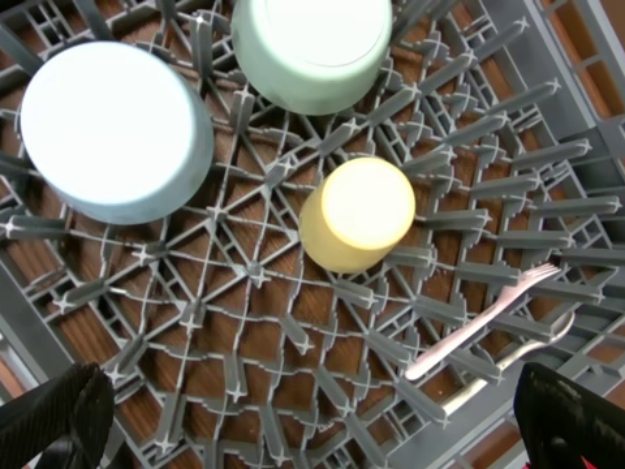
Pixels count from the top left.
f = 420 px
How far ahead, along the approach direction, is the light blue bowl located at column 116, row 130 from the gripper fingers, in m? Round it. 0.18 meters
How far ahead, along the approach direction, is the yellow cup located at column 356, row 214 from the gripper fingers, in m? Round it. 0.16 meters
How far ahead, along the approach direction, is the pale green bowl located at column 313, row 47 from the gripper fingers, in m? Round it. 0.23 meters
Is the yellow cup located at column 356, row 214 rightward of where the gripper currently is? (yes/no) yes
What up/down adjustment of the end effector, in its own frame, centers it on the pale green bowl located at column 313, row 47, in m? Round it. up: 0.06 meters
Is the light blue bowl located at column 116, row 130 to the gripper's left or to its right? left
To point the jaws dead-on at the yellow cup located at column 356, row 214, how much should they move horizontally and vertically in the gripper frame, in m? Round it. right: 0.03 meters / down: 0.03 meters
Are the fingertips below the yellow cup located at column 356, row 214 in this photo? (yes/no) yes
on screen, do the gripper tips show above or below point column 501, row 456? above
